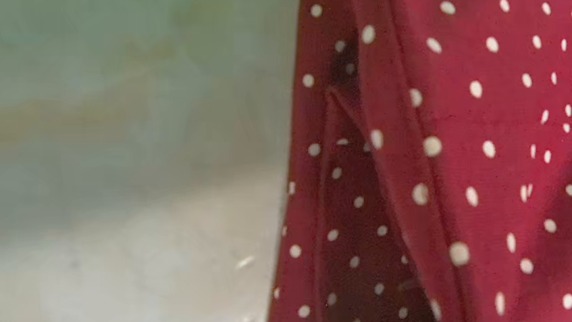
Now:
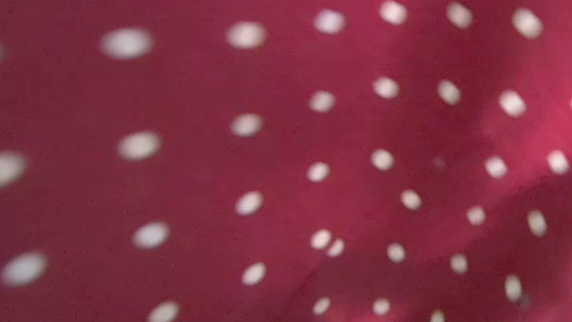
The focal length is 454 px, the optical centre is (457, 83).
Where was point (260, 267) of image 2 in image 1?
out of view
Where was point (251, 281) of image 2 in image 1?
out of view
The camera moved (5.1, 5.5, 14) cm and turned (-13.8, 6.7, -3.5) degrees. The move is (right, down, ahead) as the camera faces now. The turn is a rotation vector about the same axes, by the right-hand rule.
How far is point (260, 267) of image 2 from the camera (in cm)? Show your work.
In image 1: out of view, so can't triangulate
Estimated depth ≈ 9.1 cm
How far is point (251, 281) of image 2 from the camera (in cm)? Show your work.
In image 1: out of view, so can't triangulate
Estimated depth ≈ 9.1 cm
